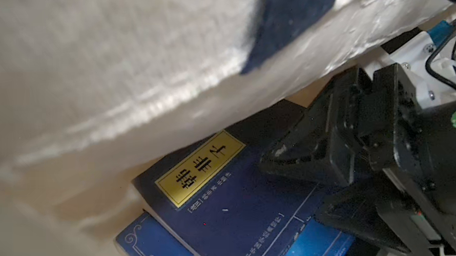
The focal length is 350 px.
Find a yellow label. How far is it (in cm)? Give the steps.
Pixel: (201, 166)
Edge pixels: (166, 195), (232, 136)
Size in pixels = √((232 - 166)² + (195 - 136)²) = 89 px
Actual size ≈ 7.7 cm
Depth = focal length · actual size / size in pixels = 350 · 7.7 / 89 = 30.3 cm
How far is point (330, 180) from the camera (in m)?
0.193
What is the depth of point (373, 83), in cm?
20.4
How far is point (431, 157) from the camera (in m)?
0.182
